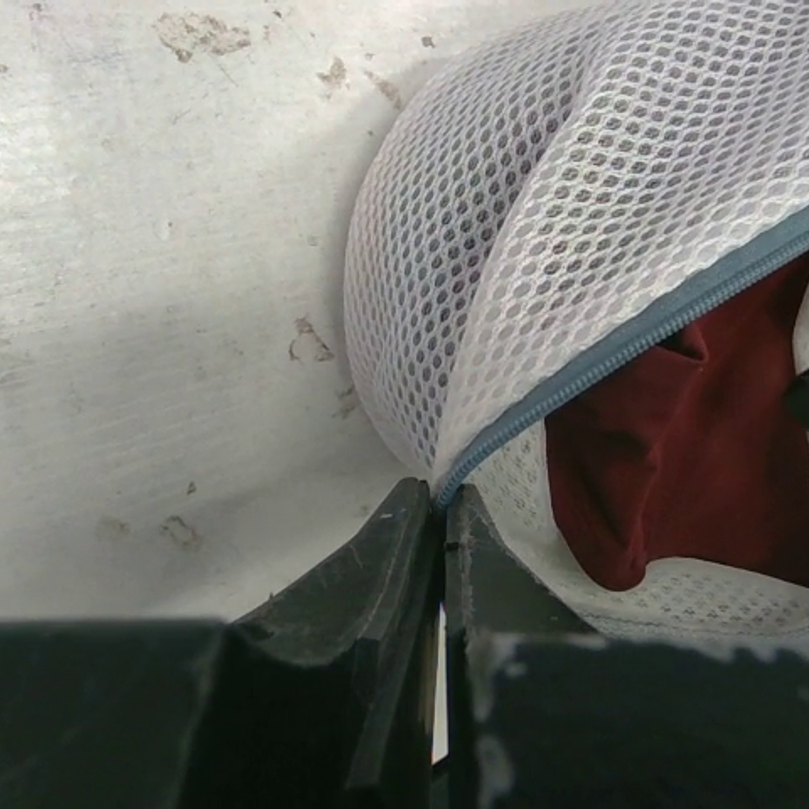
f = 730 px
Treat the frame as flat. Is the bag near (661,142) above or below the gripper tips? Above
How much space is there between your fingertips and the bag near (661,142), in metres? Around 0.082 metres
